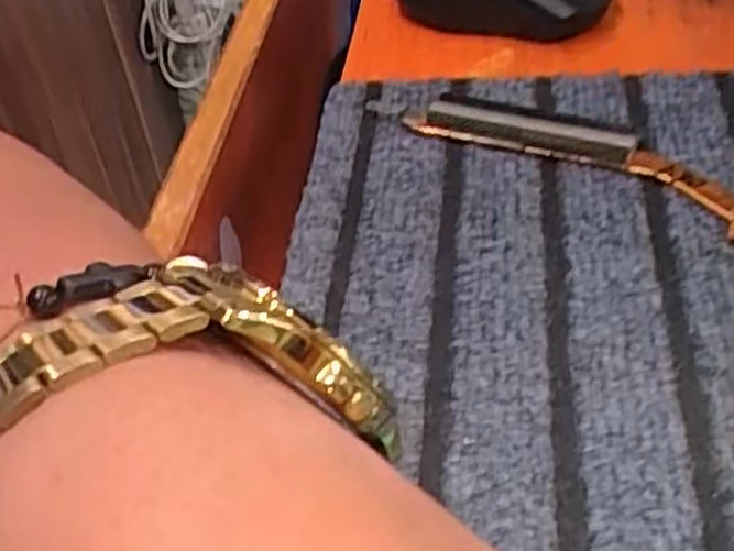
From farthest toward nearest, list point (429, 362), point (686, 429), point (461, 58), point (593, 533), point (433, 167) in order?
point (461, 58) > point (433, 167) > point (429, 362) > point (686, 429) > point (593, 533)

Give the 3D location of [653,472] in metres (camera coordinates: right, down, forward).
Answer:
(0.074, 0.051, 0.222)

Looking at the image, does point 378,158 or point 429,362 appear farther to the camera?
point 378,158

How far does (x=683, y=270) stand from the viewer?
0.28m

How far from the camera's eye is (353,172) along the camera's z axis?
34.1 centimetres

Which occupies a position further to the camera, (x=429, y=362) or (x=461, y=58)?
(x=461, y=58)

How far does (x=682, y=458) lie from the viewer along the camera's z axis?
226 mm

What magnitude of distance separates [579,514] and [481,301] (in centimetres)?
8.2

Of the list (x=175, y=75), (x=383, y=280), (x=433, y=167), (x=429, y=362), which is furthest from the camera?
(x=175, y=75)

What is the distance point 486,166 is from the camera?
332 millimetres

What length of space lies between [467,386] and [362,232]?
0.08 m

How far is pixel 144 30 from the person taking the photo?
142.5 cm

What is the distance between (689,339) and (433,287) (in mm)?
81

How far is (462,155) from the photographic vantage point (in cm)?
33.9

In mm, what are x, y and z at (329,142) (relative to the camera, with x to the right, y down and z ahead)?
(-15, -53, 356)

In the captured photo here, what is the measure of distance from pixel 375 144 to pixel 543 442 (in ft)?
0.51

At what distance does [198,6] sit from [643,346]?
4.319ft

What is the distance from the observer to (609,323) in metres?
0.27

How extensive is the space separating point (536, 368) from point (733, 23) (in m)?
0.25

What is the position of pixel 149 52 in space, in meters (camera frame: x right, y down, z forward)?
(-0.344, -0.350, 1.425)

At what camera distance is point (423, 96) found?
0.37m

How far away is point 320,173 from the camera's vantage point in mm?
340

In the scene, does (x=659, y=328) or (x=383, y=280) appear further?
(x=383, y=280)
